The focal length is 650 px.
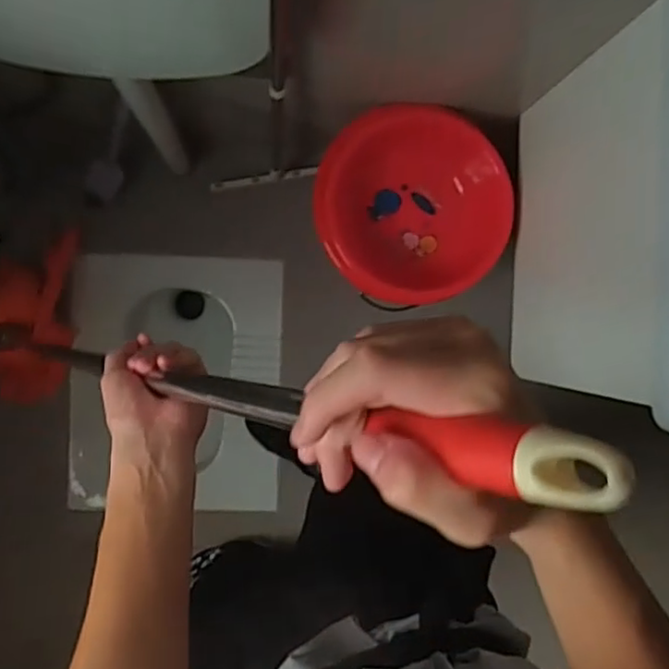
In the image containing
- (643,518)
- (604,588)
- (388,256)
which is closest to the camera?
(604,588)

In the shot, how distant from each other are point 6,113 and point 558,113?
3.272ft

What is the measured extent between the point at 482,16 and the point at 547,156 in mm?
355

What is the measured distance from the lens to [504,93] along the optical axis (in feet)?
4.145

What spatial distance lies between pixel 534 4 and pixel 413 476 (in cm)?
117.0

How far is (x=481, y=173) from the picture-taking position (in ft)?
3.687

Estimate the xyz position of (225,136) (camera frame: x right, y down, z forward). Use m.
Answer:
(-0.218, -0.397, 1.301)

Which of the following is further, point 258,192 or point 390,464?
point 258,192

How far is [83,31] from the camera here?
2.855 ft

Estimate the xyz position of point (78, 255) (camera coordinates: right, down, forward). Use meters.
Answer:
(-0.540, -0.166, 1.369)

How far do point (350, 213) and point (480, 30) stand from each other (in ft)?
1.423

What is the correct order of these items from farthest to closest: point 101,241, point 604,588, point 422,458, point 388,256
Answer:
point 101,241 > point 388,256 > point 604,588 > point 422,458

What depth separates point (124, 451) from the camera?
18.26 inches

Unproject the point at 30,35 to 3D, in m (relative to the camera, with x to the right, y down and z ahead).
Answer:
(-0.391, -0.385, 0.839)

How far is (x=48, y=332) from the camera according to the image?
4.418 feet

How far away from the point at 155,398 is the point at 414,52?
1.106m

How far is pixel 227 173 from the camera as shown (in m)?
1.367

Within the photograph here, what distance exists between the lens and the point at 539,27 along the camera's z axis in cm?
116.3

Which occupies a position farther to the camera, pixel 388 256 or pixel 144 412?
pixel 388 256

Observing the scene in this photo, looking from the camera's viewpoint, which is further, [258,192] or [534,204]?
[258,192]

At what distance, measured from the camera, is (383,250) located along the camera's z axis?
1.247 meters

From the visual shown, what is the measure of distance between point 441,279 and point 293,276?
1.230 ft

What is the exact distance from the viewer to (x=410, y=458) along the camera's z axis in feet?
0.756
